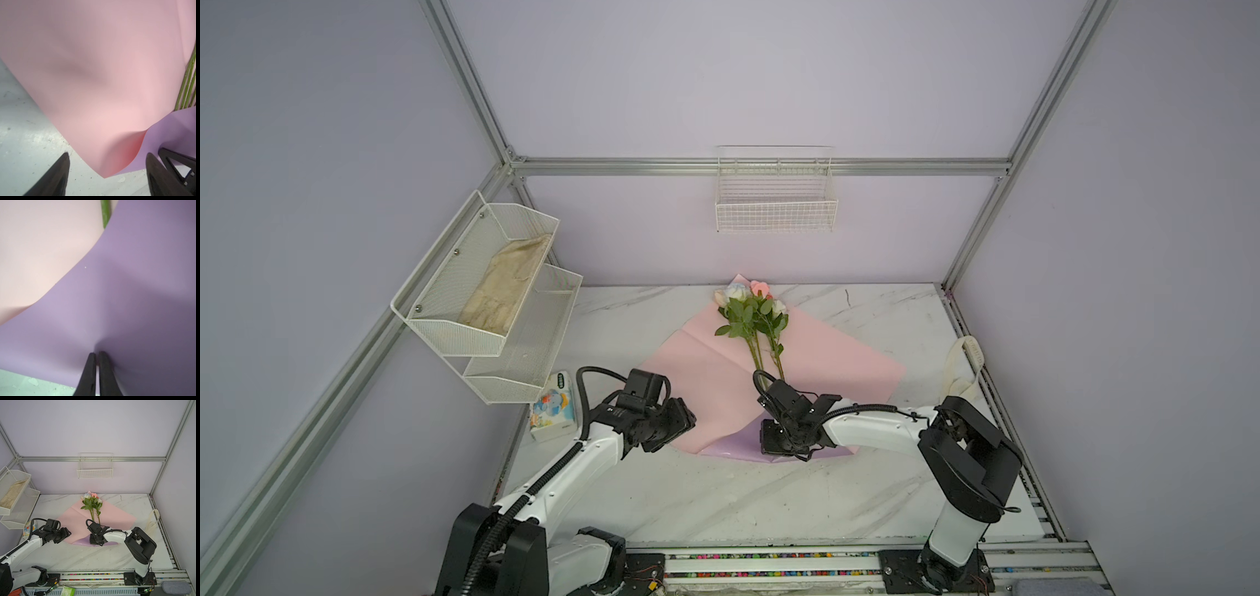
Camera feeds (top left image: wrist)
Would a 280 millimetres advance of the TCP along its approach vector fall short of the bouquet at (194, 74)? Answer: no
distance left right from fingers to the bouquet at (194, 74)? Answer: right: 204 millimetres
